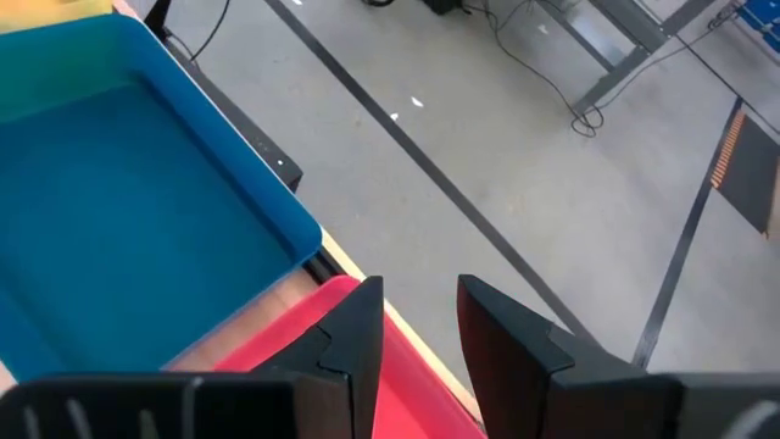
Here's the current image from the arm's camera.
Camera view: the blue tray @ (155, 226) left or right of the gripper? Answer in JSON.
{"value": "left"}

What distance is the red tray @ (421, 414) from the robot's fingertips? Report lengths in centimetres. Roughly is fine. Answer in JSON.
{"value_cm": 25}

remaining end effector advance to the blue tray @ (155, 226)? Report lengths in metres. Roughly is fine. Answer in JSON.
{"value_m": 0.20}

